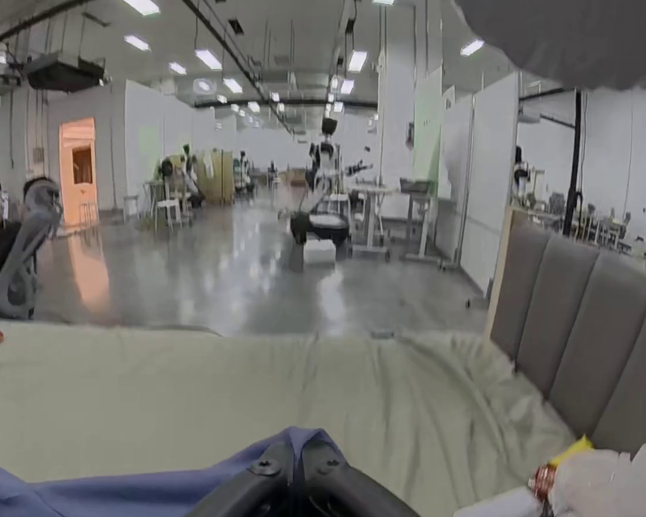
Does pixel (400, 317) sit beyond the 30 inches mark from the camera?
yes

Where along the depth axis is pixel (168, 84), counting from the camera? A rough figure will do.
647 centimeters.

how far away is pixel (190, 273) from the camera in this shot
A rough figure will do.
Roughly 300 centimeters from the viewpoint.

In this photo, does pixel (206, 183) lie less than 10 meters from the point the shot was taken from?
yes

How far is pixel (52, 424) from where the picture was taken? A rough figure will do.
Estimated at 46 centimeters.

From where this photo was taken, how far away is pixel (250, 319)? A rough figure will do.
Maybe 211 centimeters.

